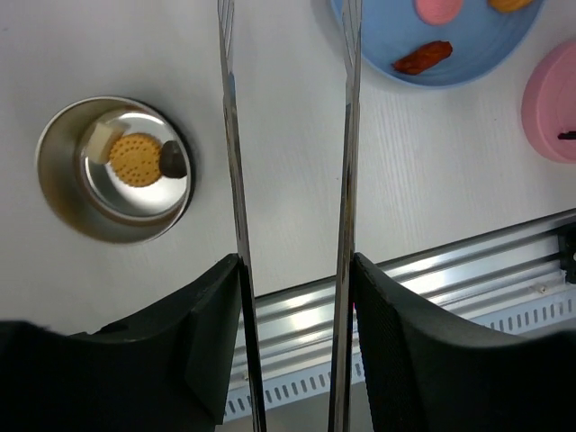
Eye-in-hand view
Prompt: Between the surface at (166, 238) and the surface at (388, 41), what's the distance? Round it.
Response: 0.28 meters.

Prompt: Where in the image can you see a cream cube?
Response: (101, 138)

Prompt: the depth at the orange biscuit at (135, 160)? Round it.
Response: 0.32 meters.

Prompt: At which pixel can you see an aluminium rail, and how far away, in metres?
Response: (450, 270), 0.39 meters

